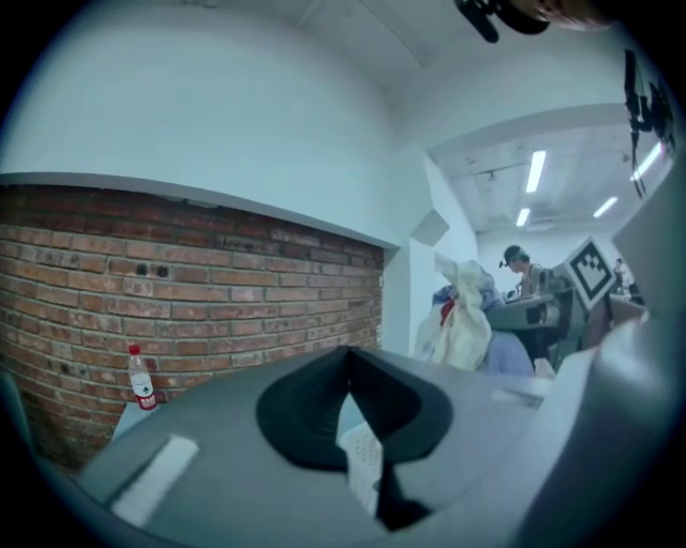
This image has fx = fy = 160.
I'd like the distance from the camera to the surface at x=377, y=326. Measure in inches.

38in or so.

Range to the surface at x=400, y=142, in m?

Roughly 1.09m.

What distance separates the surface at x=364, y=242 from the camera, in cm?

Its depth is about 94cm.

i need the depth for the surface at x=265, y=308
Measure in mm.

552mm from the camera.

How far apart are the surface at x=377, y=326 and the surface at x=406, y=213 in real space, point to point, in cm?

About 73cm, straight-line.

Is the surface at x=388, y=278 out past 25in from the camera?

yep

